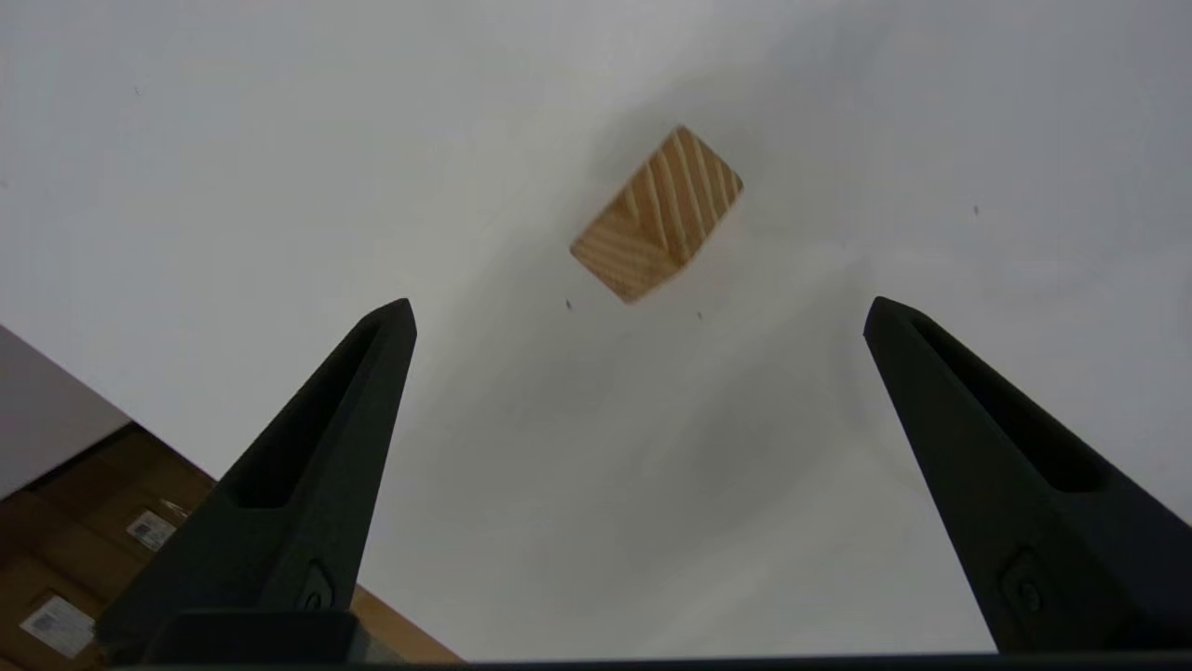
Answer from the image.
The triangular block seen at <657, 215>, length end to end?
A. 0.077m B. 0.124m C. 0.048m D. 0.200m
C. 0.048m
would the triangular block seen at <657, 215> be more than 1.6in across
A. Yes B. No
B. No
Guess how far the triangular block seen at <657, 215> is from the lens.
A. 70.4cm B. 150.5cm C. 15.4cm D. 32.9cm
C. 15.4cm
